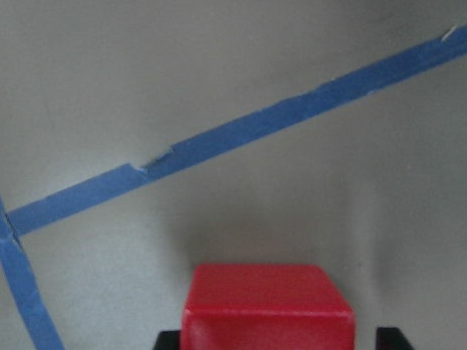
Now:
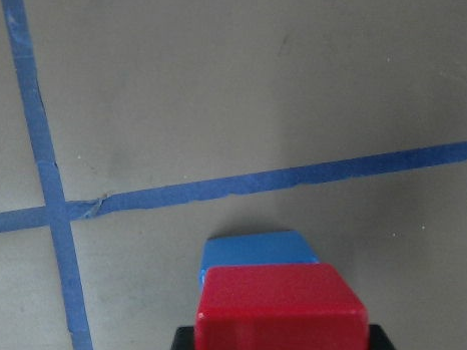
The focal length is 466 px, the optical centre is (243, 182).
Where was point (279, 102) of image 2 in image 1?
out of view
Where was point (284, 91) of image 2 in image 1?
out of view
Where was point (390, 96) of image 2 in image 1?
out of view
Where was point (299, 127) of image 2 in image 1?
out of view
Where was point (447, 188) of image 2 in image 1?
out of view
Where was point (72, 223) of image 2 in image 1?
out of view
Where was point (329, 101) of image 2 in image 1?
out of view
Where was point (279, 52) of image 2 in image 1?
out of view
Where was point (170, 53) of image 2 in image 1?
out of view
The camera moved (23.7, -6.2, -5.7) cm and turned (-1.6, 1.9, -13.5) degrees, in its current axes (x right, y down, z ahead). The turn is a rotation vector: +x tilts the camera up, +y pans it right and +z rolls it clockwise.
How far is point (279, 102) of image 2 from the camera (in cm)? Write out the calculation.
Same point in image 1: out of view, so can't triangulate
Estimated depth ≈ 22.9 cm
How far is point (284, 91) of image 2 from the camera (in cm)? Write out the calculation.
Same point in image 1: out of view, so can't triangulate
Estimated depth ≈ 22.8 cm
